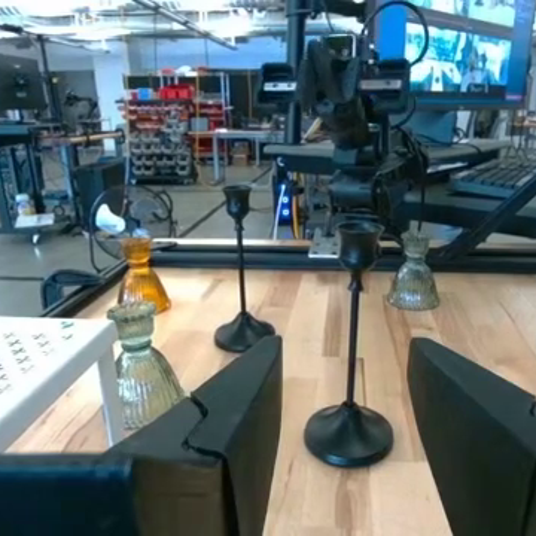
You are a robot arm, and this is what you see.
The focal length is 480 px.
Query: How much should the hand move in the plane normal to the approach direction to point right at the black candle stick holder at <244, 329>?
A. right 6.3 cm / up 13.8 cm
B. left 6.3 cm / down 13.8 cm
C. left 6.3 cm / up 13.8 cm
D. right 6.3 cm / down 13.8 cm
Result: B. left 6.3 cm / down 13.8 cm
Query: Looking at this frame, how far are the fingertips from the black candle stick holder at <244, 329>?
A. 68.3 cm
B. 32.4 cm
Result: B. 32.4 cm
